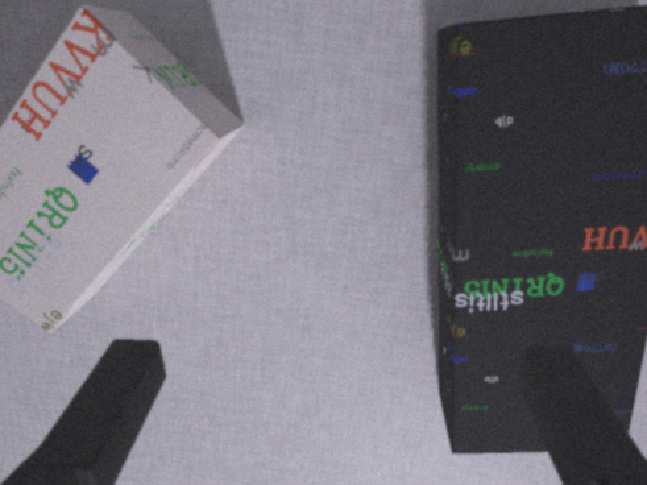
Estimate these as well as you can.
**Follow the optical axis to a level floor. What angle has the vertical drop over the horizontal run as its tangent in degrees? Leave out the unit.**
68

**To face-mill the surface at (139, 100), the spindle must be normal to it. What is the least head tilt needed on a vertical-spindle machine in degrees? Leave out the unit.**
0

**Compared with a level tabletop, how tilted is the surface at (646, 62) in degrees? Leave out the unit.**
0

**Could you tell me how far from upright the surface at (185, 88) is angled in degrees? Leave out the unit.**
0

